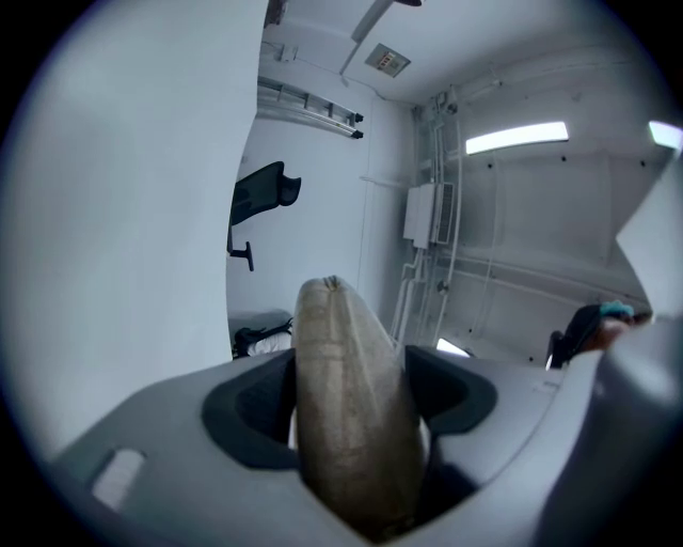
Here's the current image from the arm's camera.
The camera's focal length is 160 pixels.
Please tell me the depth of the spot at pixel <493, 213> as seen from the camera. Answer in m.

1.674 m

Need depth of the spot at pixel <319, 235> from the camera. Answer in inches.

83.7 in

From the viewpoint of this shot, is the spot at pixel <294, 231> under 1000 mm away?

no

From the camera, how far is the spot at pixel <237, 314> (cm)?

182.6 cm

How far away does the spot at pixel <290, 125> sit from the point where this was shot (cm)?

158.9 cm

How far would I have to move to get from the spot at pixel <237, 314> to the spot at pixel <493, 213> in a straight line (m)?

3.682 m

